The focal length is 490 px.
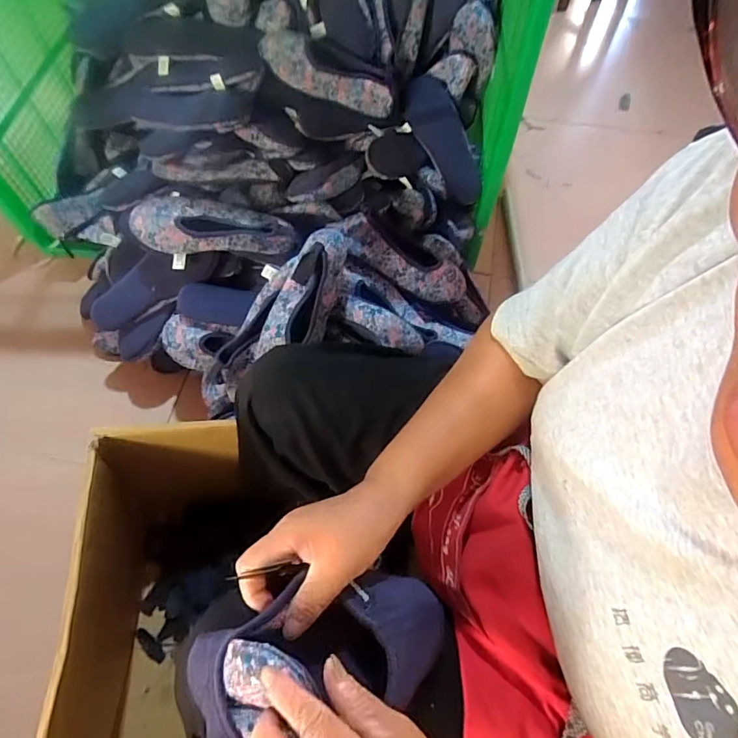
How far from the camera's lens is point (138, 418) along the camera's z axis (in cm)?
98.8

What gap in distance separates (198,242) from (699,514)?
0.78m

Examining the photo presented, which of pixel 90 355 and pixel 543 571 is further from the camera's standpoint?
pixel 90 355

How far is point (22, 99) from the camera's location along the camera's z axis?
1.17m

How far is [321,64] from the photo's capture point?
95.2 centimetres

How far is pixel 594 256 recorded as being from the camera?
1.105ft

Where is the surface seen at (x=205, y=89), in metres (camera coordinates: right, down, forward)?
(-0.320, -0.546, 0.950)

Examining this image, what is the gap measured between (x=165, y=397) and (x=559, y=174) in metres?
1.16

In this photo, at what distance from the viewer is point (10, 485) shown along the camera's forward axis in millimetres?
933

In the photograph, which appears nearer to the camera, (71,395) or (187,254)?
(187,254)

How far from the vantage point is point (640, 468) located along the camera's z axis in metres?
0.28

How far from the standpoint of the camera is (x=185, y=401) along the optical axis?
1.00 metres

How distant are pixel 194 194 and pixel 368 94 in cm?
39.7

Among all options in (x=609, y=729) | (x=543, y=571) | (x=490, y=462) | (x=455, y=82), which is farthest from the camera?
(x=455, y=82)

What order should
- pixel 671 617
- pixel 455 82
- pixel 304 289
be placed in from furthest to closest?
pixel 455 82, pixel 304 289, pixel 671 617

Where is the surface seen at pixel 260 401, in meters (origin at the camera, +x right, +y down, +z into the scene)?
(-0.111, 0.034, 0.500)

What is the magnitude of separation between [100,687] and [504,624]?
658 mm

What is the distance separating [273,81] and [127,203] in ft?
1.21

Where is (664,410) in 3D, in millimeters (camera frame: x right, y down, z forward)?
(160, 22, 263)

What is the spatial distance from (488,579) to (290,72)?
0.95 m

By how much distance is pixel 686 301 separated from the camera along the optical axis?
26.0 cm

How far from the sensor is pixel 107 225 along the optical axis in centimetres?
107.7

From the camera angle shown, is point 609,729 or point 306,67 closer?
point 609,729
